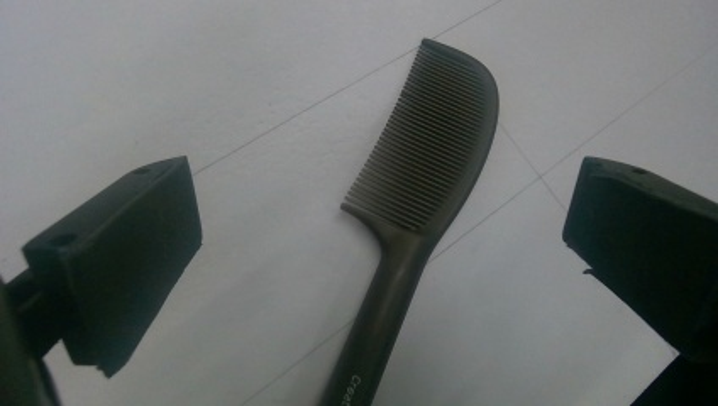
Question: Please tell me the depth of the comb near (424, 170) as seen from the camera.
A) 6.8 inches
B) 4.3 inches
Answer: A

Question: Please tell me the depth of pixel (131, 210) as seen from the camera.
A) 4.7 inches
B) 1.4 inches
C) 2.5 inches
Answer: C

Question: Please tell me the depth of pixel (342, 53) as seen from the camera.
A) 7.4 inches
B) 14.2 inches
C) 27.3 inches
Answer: A

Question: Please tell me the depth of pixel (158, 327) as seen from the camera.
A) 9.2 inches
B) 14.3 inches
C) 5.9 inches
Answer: C

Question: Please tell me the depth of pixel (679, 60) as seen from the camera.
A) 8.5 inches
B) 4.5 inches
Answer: A

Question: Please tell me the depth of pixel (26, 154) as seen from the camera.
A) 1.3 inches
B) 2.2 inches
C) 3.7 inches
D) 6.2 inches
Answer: D

